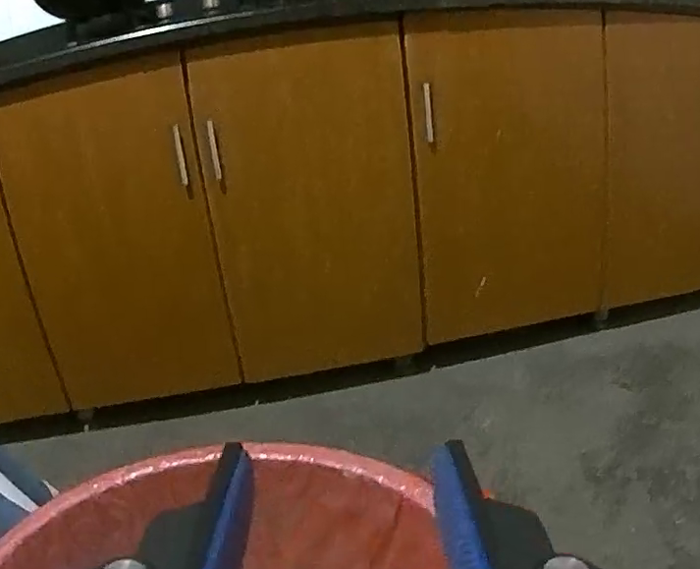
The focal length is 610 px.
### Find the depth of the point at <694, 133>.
It's about 1148 millimeters away.

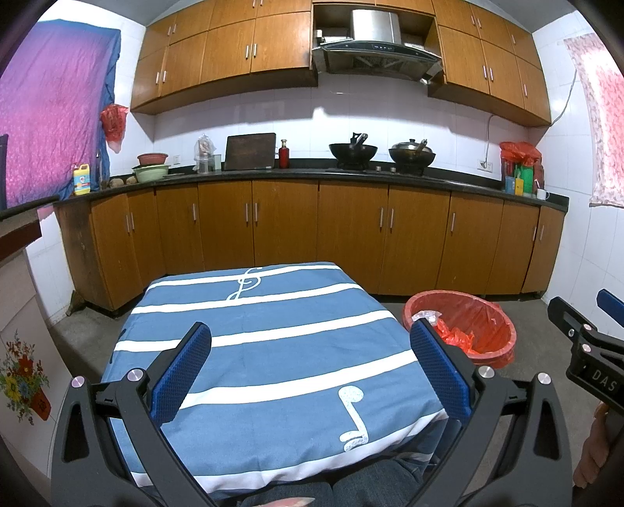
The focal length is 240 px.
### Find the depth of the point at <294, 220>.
It's about 1347 millimeters away.

